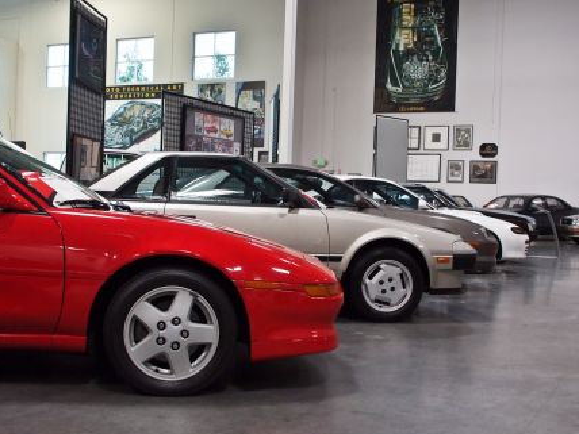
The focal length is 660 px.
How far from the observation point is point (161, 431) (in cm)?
276

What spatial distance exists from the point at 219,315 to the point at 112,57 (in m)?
22.4

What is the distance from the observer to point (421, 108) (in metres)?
20.1

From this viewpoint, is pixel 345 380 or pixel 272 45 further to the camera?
pixel 272 45

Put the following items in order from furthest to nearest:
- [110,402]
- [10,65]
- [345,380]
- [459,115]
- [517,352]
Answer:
[10,65]
[459,115]
[517,352]
[345,380]
[110,402]

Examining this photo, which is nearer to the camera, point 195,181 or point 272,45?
point 195,181

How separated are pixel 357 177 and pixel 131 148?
1598 centimetres

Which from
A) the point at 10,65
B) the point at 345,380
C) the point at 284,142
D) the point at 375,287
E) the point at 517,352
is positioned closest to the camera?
the point at 345,380

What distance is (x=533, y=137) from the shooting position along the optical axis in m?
19.2

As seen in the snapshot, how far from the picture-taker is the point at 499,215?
1199 cm

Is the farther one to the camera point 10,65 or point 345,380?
point 10,65

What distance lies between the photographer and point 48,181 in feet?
11.1

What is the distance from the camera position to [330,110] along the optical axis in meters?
21.5

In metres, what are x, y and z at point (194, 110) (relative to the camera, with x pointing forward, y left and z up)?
(9.36, 1.37, 1.53)

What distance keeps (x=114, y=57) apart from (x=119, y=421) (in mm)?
22653

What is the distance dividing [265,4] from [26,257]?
771 inches

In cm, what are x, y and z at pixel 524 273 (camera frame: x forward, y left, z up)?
(989, -347, -84)

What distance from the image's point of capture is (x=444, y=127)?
1999 centimetres

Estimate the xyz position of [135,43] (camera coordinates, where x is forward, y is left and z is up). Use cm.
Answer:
(2342, 552, 623)

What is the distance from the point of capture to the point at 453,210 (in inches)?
405

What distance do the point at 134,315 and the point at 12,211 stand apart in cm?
76

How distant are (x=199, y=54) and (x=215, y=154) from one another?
59.1 ft

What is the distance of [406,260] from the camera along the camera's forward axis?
18.3ft
